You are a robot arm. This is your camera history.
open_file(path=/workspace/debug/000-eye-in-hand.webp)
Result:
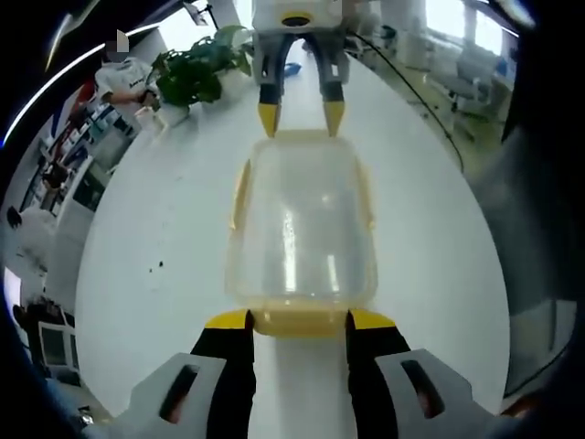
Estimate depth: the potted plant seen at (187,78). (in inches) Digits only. 14.8
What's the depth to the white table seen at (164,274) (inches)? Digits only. 10.9
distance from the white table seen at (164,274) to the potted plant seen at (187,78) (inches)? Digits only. 20.4
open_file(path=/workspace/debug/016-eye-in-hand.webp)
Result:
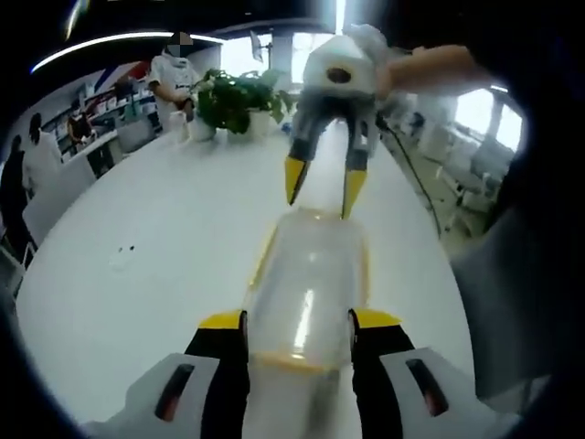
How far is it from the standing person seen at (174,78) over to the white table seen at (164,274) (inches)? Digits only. 53.8
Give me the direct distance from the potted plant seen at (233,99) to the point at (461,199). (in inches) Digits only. 86.4
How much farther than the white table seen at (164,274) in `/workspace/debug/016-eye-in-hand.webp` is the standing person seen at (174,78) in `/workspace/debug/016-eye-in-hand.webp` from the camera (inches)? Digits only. 23.9
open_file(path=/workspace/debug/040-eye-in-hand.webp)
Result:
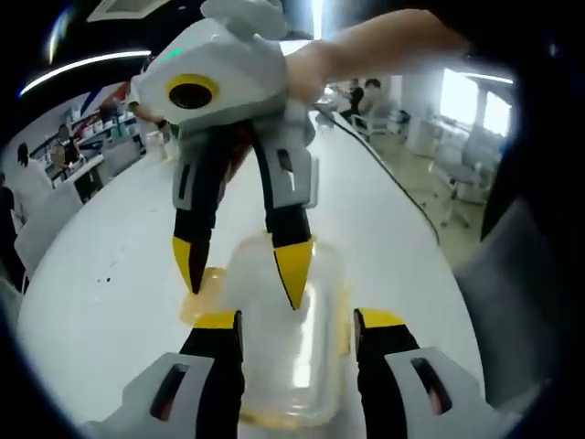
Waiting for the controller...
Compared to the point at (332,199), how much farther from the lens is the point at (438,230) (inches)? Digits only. 41.0
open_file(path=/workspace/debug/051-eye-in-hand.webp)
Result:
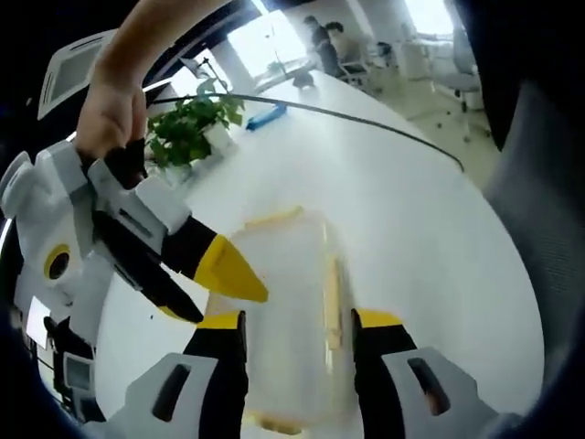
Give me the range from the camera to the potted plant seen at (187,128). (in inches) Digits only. 18.3
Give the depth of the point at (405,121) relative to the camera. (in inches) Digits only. 12.3
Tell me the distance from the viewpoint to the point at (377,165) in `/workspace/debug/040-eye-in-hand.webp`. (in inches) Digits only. 21.2
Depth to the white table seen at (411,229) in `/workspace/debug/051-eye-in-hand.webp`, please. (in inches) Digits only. 7.4
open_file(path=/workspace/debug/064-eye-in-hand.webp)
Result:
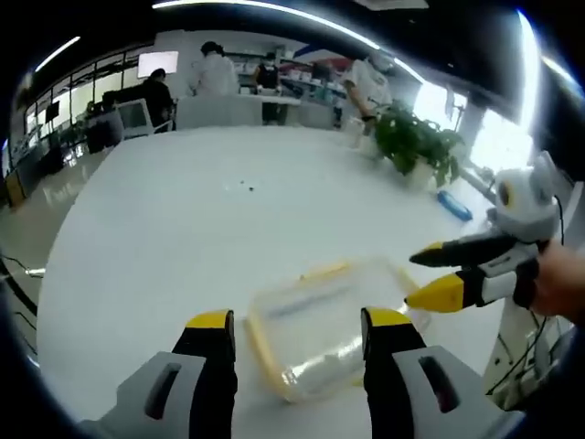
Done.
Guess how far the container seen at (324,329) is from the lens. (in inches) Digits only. 8.0
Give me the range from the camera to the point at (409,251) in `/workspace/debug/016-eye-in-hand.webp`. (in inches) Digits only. 11.7
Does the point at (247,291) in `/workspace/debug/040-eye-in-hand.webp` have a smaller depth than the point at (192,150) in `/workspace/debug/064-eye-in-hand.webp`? yes
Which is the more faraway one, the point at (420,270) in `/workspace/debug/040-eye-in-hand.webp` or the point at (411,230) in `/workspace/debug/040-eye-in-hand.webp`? point at (411,230) in `/workspace/debug/040-eye-in-hand.webp`
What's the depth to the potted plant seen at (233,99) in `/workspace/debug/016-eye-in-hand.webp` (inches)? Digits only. 19.8
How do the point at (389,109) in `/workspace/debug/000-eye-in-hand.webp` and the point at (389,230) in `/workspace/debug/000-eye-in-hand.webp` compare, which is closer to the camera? point at (389,230) in `/workspace/debug/000-eye-in-hand.webp`
